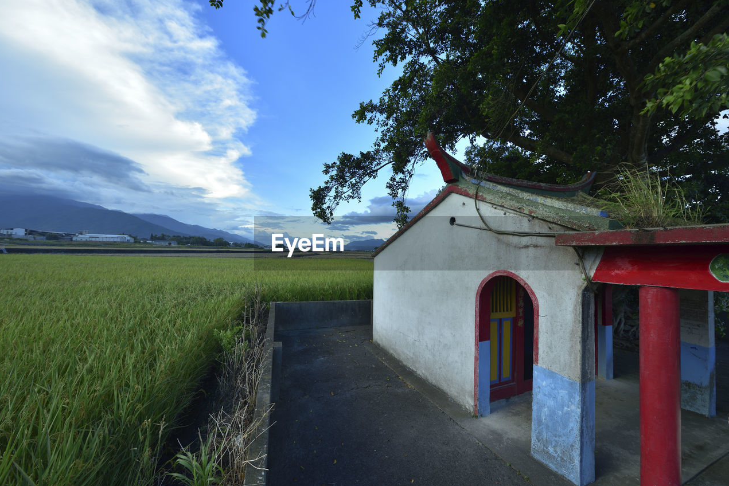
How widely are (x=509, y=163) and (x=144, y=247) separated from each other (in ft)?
188

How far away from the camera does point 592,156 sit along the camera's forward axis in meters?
6.63

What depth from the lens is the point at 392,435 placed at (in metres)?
4.11

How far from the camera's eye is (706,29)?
228 inches

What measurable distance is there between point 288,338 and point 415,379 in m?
4.30

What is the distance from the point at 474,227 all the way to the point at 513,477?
314 centimetres

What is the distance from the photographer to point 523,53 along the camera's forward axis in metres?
7.40

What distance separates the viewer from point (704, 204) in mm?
6708

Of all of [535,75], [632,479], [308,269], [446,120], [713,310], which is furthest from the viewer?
[308,269]

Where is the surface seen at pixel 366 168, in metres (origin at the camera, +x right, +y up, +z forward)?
(0.06, 2.87, 11.40)

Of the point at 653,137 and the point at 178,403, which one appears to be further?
the point at 653,137

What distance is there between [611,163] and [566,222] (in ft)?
16.3

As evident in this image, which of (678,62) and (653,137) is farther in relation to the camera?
(653,137)

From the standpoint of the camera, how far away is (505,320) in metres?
5.18

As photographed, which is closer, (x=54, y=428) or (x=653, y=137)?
(x=54, y=428)

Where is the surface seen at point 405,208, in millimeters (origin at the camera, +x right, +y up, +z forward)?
(1478, 1240, 10572)

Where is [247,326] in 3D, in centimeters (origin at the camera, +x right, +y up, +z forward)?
(-303, -216, 764)

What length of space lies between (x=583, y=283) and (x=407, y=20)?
30.3 ft

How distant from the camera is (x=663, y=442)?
2.67 m

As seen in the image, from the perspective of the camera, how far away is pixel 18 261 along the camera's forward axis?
2055cm

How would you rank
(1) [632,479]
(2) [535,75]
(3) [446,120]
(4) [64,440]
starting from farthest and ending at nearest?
(3) [446,120] → (2) [535,75] → (1) [632,479] → (4) [64,440]

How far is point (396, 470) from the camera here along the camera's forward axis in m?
3.44

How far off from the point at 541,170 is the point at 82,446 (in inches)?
473
